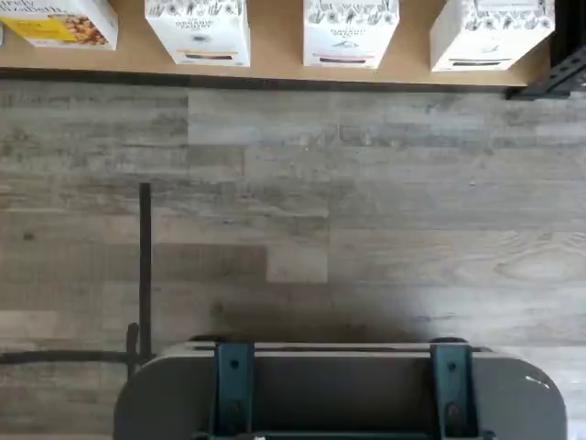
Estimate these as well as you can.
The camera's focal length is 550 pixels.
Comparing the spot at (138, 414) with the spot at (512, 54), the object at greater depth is the spot at (512, 54).
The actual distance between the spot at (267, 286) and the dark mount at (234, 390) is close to 360 mm.
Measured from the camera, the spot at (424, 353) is 628 mm away.
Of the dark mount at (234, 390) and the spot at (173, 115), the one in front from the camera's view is the dark mount at (234, 390).
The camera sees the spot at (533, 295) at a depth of 947 mm.
